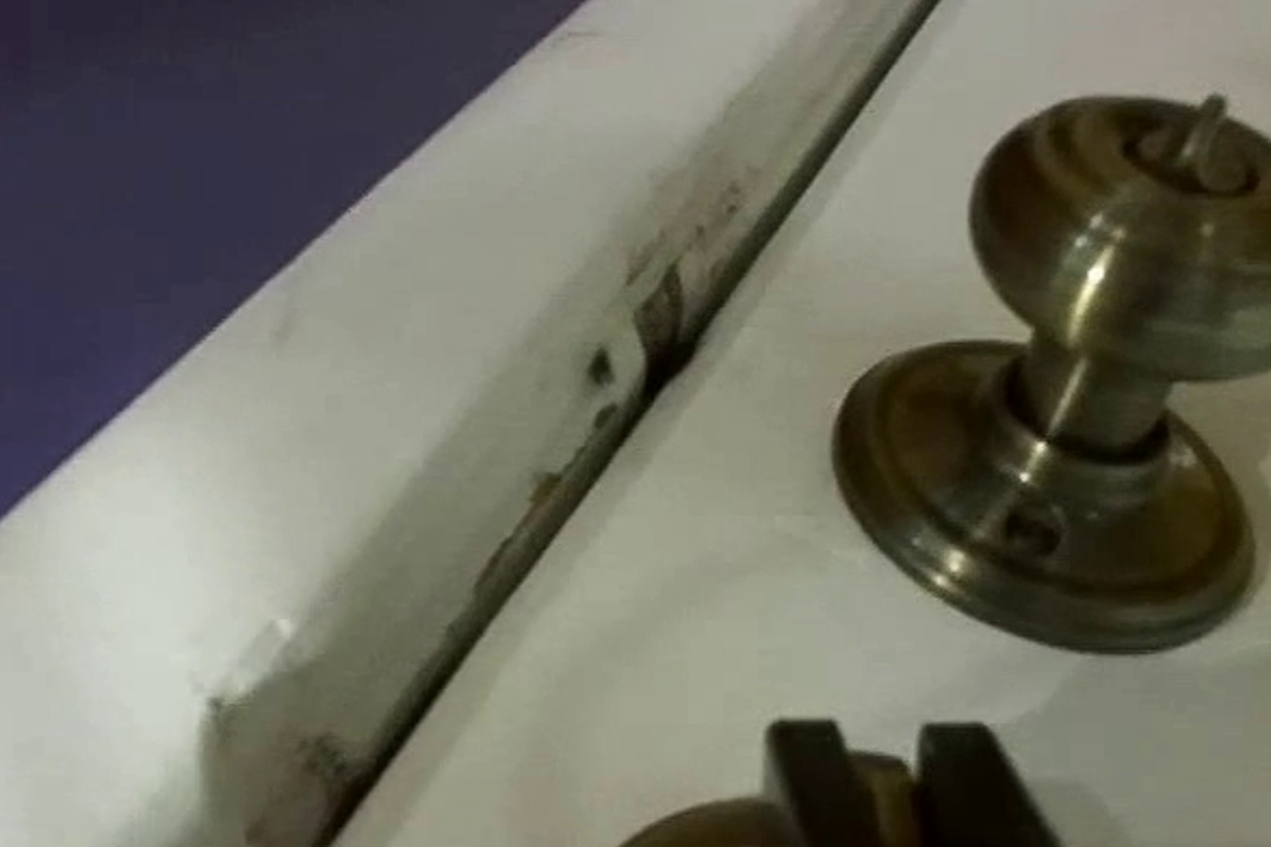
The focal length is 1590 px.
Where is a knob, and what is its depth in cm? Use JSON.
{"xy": [1042, 492], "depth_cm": 23.8}
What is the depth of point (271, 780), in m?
0.184
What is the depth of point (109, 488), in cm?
19.3
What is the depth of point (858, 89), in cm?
34.4
